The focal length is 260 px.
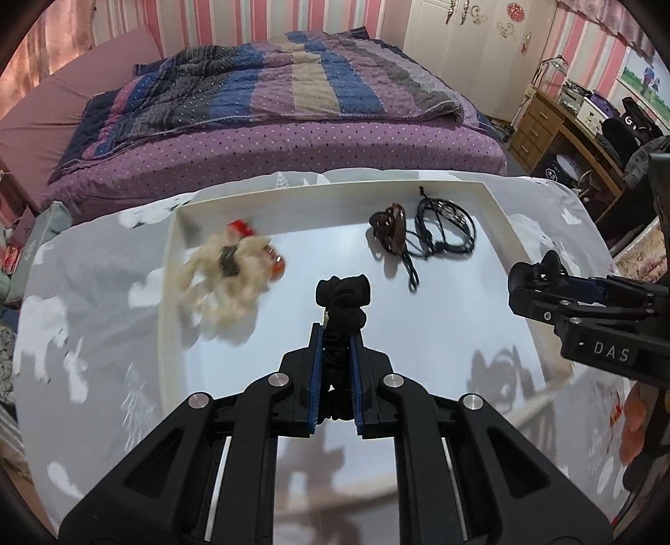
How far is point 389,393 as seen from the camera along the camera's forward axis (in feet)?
0.229

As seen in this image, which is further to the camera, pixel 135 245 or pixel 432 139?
pixel 432 139

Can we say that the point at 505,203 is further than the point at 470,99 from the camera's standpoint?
No

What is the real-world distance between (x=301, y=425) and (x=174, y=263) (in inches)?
7.15

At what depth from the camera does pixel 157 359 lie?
0.536 feet

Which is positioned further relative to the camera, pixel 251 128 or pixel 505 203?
pixel 251 128

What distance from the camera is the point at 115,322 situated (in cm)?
17.1

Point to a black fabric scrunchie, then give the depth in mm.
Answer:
(344,300), 112 mm

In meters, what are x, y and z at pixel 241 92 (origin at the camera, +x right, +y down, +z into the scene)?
(-0.381, -0.716, 0.835)

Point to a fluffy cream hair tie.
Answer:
(226,279)

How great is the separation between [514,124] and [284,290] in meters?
3.206

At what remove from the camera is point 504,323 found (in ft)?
0.686

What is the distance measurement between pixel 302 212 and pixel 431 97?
39.86 inches

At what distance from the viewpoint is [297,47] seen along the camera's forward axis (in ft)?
4.134

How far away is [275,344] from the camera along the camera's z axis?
0.184m

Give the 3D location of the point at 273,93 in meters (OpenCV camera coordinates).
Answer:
(-0.239, -0.675, 0.824)

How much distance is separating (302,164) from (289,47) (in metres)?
1.217

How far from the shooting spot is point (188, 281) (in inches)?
6.81

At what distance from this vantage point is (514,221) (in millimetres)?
280
